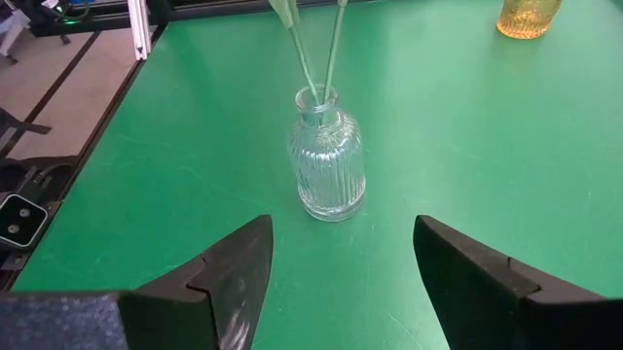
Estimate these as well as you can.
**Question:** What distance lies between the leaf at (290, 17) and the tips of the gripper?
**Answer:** 5.7 inches

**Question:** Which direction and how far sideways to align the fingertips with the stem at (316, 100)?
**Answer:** Left: 0.4 inches

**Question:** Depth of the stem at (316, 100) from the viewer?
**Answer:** 8.4 inches

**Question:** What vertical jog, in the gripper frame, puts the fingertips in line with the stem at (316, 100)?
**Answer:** Up: 1.1 inches

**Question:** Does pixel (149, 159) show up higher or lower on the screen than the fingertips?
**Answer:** Higher

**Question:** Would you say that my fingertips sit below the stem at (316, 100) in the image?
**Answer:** Yes

